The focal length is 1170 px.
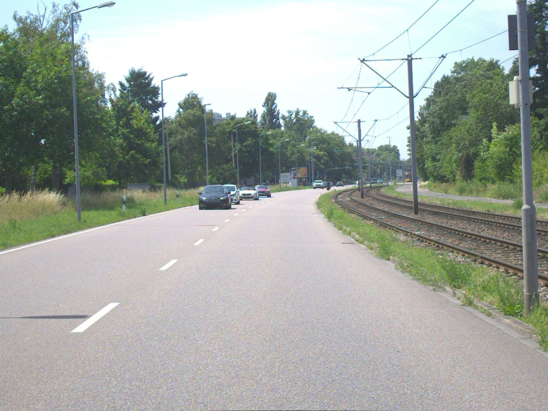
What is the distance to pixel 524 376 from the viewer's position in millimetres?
9273

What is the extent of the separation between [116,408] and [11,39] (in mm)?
60014

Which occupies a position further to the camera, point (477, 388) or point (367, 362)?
point (367, 362)

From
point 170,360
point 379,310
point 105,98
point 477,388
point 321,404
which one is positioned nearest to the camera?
point 321,404

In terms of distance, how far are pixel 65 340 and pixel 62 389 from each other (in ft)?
9.18

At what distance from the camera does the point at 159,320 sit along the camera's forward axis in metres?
13.0

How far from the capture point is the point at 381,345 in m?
11.1

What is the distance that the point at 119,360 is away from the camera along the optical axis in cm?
1020

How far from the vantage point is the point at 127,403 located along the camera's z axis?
820 cm

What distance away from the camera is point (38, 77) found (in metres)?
65.3

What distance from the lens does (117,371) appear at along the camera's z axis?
31.2 feet

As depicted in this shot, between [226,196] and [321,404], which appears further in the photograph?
[226,196]

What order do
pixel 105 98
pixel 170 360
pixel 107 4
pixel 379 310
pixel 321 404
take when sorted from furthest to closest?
pixel 105 98
pixel 107 4
pixel 379 310
pixel 170 360
pixel 321 404

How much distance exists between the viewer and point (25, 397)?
841 cm

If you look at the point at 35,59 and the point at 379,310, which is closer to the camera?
the point at 379,310

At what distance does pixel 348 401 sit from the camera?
8.23 meters

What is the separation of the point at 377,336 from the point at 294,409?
3.99m

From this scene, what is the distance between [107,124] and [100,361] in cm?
5778

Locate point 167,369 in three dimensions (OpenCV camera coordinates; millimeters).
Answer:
(-868, 1333, 9597)

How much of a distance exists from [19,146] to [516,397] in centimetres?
5804

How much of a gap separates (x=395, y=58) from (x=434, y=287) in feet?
124

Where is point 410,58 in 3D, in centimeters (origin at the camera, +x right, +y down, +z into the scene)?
(633, -678, 5437)

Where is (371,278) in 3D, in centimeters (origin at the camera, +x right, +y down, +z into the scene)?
(159, 118, 1912)
